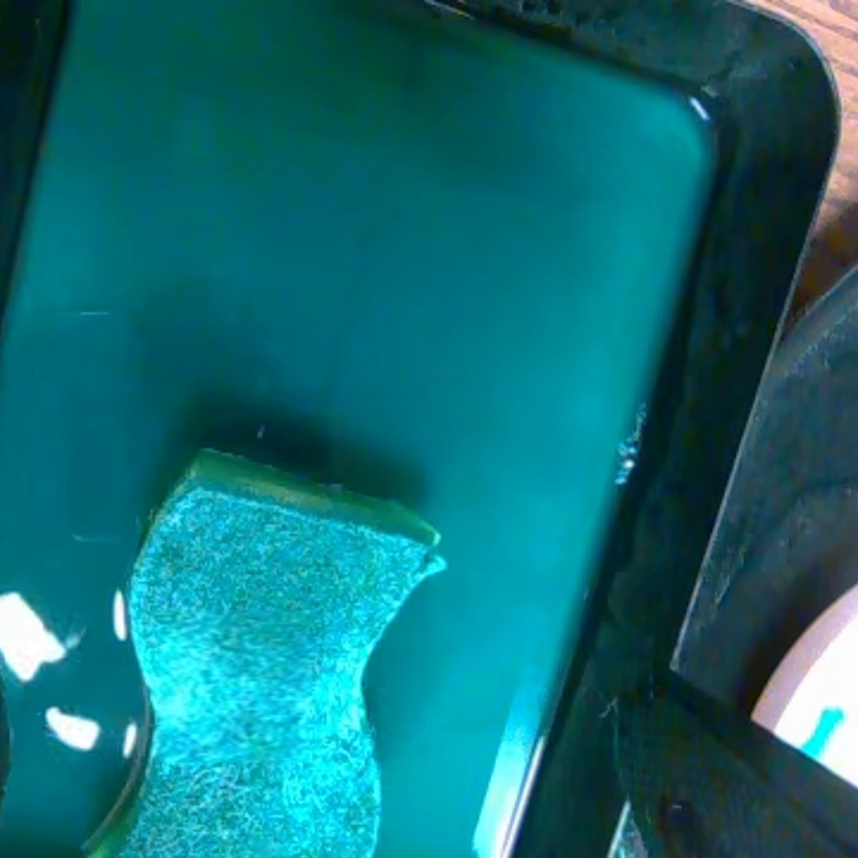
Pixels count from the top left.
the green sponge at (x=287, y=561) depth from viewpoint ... 18.7 centimeters
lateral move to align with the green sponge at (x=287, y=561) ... Left: 0.6 centimeters
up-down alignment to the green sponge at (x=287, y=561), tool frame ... Down: 3.9 centimeters
